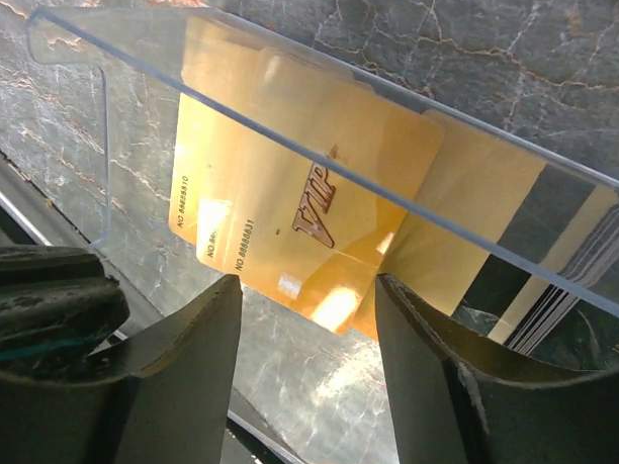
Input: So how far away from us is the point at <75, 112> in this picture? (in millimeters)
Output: 207 millimeters
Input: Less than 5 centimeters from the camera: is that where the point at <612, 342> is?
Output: No
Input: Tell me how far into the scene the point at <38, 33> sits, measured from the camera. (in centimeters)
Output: 19.6 centimeters
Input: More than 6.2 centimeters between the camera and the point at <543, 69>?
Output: Yes
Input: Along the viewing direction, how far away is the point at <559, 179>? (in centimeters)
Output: 11.2 centimeters
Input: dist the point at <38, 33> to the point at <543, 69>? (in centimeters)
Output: 20.6 centimeters
